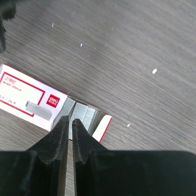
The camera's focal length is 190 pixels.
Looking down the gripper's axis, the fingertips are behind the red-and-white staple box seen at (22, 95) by 3.1 centimetres.
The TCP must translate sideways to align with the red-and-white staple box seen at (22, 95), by 4.4 centimetres to the left.
